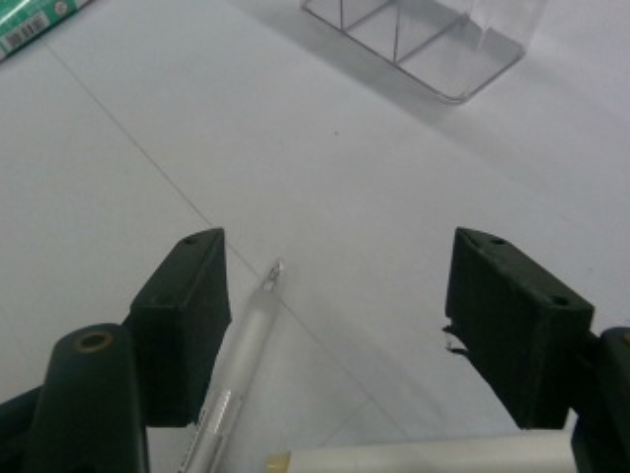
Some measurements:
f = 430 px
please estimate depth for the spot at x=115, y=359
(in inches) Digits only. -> 2.4
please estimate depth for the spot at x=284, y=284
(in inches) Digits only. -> 7.0
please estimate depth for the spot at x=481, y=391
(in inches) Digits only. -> 6.0
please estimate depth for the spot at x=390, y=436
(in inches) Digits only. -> 5.8
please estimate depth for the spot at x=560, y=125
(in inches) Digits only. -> 8.1
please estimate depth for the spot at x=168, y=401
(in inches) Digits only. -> 2.8
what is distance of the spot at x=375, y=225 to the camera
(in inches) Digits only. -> 7.4
